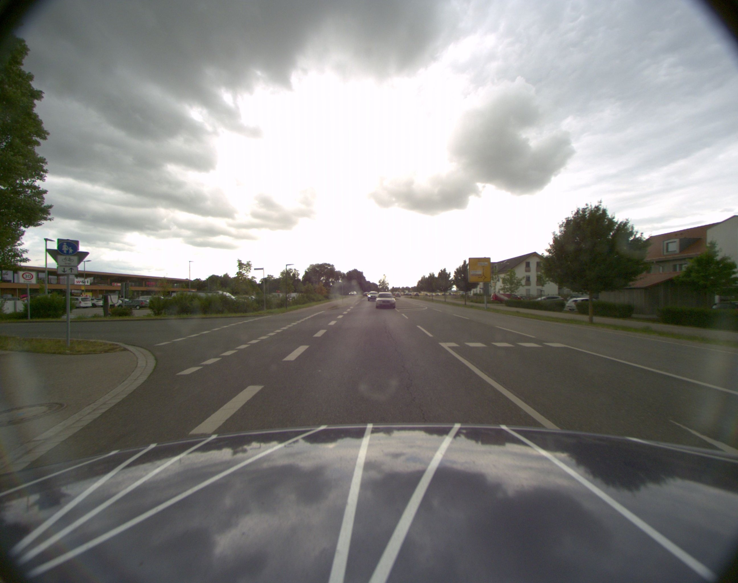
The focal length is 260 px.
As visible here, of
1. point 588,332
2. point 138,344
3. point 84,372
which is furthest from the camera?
point 588,332

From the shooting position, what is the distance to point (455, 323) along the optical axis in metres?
13.4

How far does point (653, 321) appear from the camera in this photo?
19.4 m

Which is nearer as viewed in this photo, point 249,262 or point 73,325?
point 73,325

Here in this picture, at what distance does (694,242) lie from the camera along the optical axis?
29991mm

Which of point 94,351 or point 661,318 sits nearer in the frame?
point 94,351

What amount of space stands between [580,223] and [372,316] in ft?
45.9

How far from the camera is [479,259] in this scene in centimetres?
2914

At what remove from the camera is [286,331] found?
35.6ft

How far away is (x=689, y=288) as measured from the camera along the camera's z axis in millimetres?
19980

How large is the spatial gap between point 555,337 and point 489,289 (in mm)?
60027

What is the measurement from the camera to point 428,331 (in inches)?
419

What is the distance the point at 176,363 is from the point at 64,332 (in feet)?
37.2

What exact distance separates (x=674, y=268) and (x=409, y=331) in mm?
40113

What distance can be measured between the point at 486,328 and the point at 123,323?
21161 mm

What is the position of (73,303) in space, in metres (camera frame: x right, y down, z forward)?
(-22.24, 0.71, 19.44)

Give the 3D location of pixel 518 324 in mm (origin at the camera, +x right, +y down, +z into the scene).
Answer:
(7554, 1536, 13189)

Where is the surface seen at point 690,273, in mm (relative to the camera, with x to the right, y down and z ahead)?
(22949, -1494, 18579)

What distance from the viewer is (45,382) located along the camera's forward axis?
5062 millimetres

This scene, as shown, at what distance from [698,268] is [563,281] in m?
11.6

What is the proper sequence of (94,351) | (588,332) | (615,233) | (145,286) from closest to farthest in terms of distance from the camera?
(94,351), (588,332), (615,233), (145,286)

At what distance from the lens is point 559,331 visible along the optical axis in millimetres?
11017
